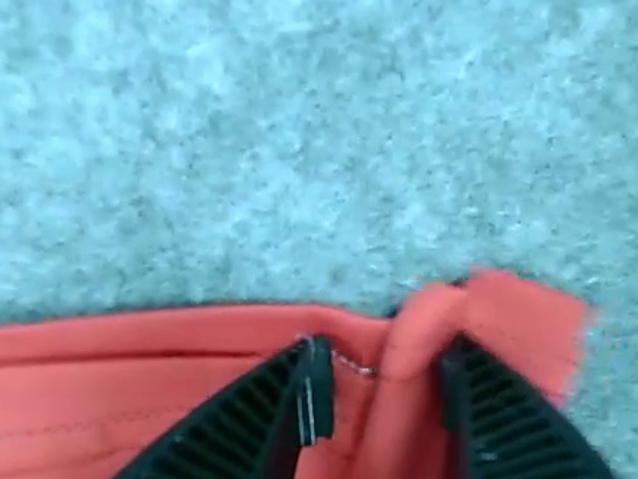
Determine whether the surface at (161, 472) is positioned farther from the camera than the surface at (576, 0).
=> no
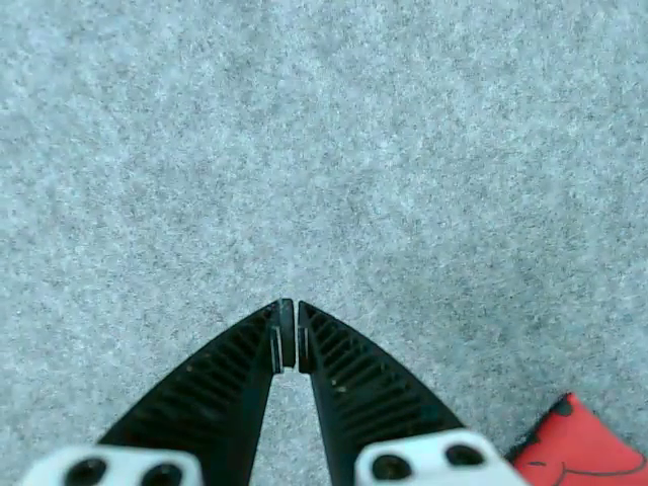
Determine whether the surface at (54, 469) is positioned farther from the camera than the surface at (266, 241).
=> no
